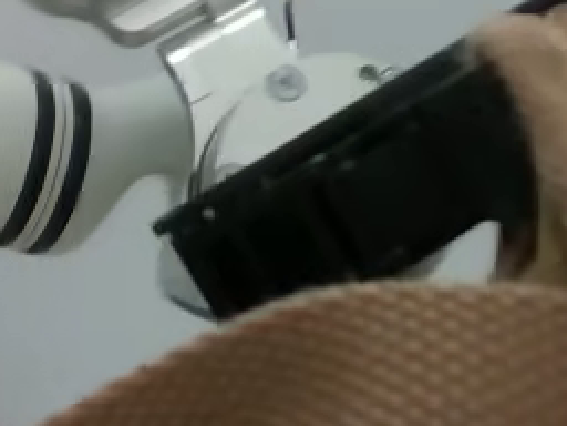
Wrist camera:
I want to know how far the point at [52, 238] is from the camera. Measure in centimetres.
42.7 centimeters
Which is nearer to us in this shot, the point at [3, 136] or the point at [63, 43]?
The point at [3, 136]
How far away from the viewer does the point at [74, 34] sit? Measure in centimetres.
75.3 centimeters
Is the point at [63, 311] set back farther from the camera than the point at [74, 160]? Yes or no?
Yes
How much distance separates the camera from the point at [426, 23]? Measure in centimetres.
77.2 centimeters
Let me check the distance from the point at [52, 238] to the point at [426, 23]. Measure in centimetres.
39.6 centimeters
